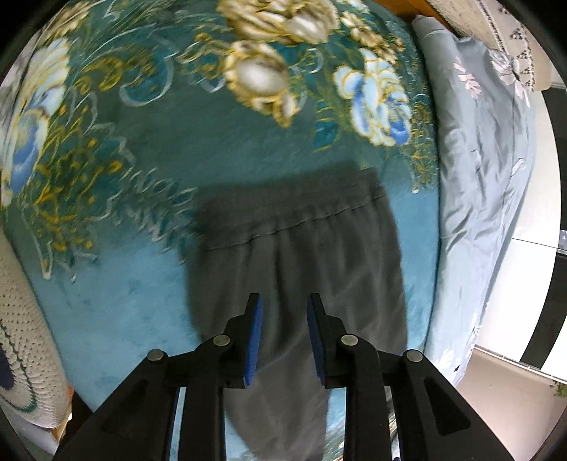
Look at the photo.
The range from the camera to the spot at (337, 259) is 244 millimeters.
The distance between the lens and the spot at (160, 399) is 47 millimeters.
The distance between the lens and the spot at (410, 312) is 410 millimeters.
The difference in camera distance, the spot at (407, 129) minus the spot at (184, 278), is 128 millimeters.
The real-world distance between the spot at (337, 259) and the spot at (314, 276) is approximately 35 millimeters.
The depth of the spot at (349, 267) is 253 millimeters.
